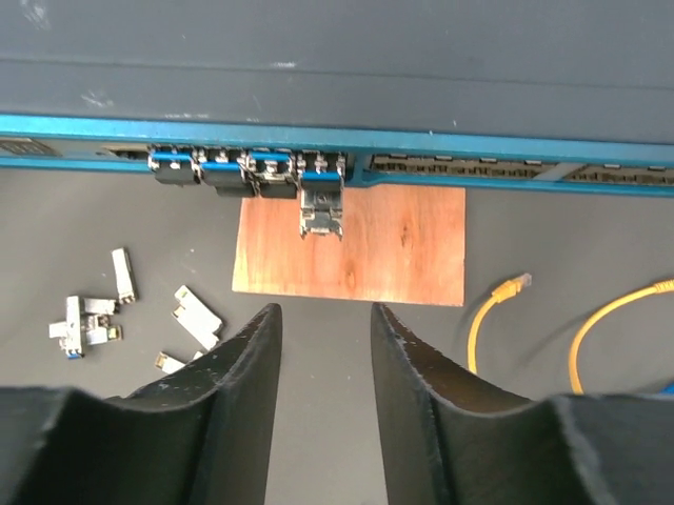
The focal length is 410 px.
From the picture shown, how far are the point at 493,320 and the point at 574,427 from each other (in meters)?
0.388

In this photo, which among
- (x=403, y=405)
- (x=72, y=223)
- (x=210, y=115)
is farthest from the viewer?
(x=72, y=223)

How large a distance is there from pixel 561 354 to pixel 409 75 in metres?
0.365

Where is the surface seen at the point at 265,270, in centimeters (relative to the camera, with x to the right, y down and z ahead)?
(-6.9, 1.5, 40.0)

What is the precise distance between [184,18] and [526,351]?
387 millimetres

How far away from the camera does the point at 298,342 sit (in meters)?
0.396

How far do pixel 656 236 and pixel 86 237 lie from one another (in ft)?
1.882

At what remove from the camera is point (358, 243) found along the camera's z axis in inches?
15.82

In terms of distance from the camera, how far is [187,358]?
0.396 metres

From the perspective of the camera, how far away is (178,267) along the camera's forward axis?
0.412 metres

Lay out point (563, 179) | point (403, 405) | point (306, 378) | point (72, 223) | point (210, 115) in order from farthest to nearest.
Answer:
1. point (72, 223)
2. point (306, 378)
3. point (563, 179)
4. point (210, 115)
5. point (403, 405)

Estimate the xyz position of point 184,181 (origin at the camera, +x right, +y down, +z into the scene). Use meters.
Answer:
(-0.046, -0.022, 0.124)

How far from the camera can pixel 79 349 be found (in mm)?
386

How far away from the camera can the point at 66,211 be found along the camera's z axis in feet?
1.397

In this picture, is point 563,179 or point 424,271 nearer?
point 563,179

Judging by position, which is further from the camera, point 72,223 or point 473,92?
point 72,223

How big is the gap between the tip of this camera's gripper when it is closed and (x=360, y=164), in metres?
0.054

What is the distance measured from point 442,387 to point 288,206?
348 millimetres

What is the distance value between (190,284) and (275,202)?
117 mm

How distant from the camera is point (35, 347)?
403 mm

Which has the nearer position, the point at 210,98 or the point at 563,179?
the point at 210,98

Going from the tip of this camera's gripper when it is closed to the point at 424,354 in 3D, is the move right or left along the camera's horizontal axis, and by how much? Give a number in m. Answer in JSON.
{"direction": "right", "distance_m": 0.025}

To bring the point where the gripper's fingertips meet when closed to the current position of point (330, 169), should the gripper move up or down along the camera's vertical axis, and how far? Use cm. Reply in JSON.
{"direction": "up", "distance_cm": 4.6}

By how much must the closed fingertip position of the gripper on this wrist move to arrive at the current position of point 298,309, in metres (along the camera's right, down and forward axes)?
(-0.033, 0.032, 0.252)

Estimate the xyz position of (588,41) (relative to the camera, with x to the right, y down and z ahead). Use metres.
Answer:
(0.071, -0.061, 0.115)

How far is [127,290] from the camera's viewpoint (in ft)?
1.322

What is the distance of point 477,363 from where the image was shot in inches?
15.31
